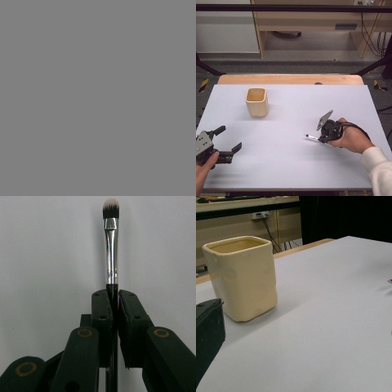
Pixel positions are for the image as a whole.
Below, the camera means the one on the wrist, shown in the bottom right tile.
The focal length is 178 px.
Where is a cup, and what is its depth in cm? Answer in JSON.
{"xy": [242, 278], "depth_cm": 23.3}
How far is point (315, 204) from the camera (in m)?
1.492
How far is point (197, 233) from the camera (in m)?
1.303
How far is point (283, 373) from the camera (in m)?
0.193
